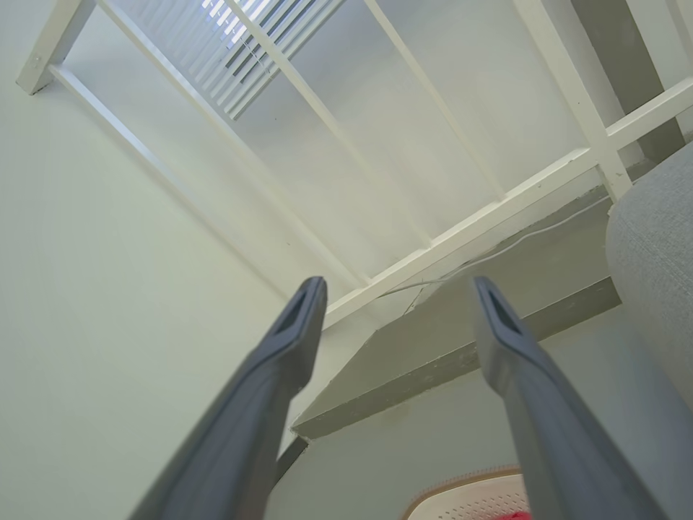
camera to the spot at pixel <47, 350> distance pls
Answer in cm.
80.7 centimetres
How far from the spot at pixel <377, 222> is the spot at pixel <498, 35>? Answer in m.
0.560 metres
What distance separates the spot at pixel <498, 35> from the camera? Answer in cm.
76.9 centimetres
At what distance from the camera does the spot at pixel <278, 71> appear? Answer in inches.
33.3 inches
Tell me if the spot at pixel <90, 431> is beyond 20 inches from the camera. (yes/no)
Yes
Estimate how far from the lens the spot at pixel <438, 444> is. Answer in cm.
69.0 centimetres
